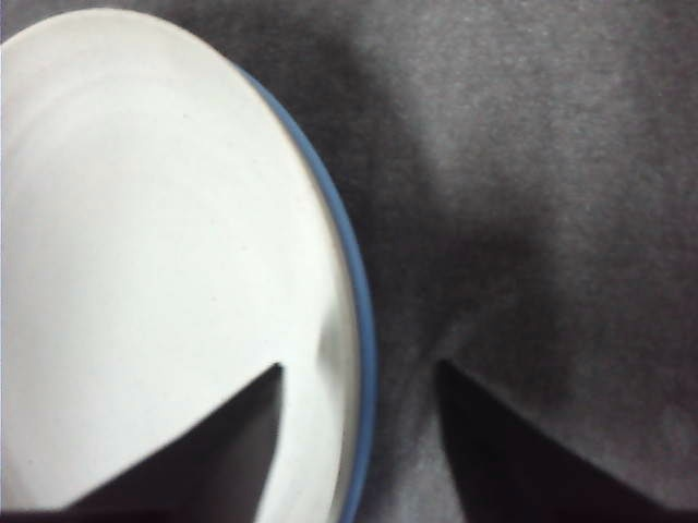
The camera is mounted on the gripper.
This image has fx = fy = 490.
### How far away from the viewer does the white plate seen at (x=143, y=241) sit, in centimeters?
approx. 16.5 cm

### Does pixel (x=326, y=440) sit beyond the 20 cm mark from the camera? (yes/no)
no

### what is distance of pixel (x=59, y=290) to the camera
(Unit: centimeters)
approx. 18.5 cm

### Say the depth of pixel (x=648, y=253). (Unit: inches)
approx. 4.3 in

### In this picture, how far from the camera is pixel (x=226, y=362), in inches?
approx. 5.9 in

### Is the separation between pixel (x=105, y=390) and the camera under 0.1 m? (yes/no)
no

